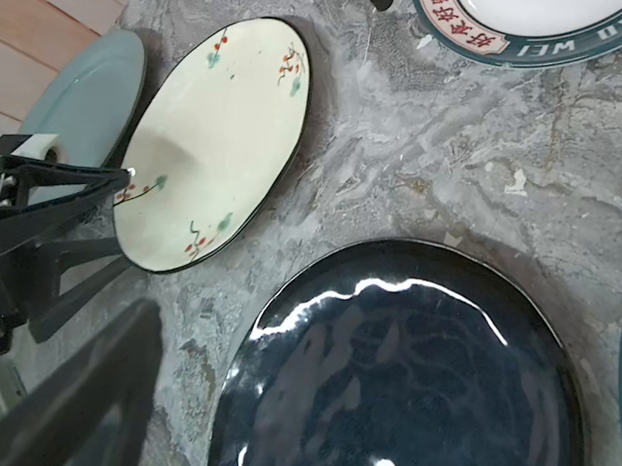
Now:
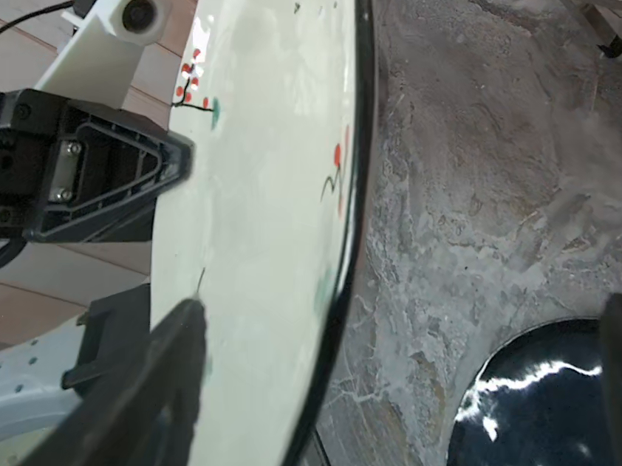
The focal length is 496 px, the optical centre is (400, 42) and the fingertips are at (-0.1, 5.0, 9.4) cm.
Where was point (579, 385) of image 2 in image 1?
[338, 312]
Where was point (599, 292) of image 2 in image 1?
[367, 223]
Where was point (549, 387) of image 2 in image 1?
[312, 323]
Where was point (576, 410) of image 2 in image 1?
[340, 338]
